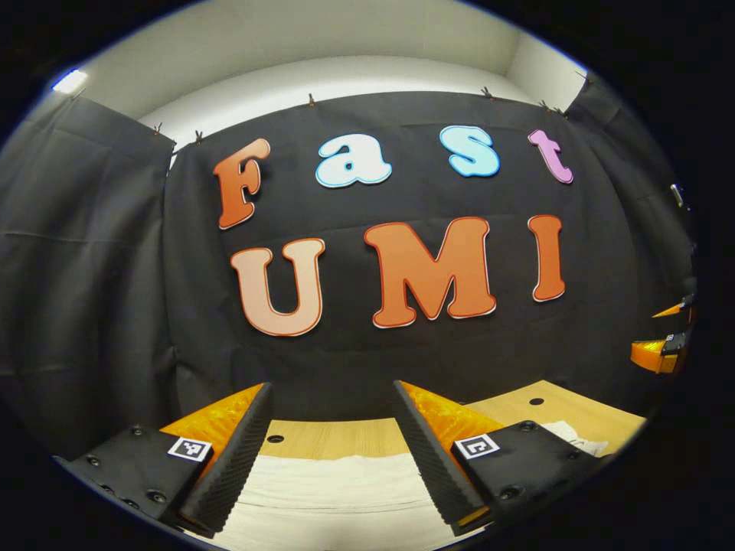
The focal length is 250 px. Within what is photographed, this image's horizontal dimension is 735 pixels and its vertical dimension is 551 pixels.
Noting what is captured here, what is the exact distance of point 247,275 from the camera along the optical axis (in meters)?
0.692

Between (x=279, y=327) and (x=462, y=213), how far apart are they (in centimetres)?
65.2

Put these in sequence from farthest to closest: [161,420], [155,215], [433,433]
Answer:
[155,215], [161,420], [433,433]

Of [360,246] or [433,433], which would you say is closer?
[433,433]

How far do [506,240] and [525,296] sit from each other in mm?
199

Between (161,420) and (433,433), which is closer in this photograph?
(433,433)

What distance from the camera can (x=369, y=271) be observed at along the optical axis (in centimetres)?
65.0

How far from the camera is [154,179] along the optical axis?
62.8cm

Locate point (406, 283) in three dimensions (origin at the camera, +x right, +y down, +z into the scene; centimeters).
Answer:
(10.5, 2.4, 63.9)

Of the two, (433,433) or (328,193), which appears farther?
(328,193)

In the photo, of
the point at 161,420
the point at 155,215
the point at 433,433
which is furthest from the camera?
the point at 155,215

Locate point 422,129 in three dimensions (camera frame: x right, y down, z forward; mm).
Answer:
(202, -539, 654)

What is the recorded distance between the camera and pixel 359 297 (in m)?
0.653

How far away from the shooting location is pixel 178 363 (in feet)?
1.944

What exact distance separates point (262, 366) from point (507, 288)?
0.809 metres

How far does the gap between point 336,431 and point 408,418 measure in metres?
0.724

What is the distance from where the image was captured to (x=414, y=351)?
0.656m

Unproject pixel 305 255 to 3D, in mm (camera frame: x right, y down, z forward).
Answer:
(-171, -65, 659)

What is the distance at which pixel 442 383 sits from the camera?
666 millimetres

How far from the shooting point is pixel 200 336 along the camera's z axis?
0.647 metres

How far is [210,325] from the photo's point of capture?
68.2cm

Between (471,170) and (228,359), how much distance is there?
107.0 centimetres

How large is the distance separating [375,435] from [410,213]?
0.760 metres
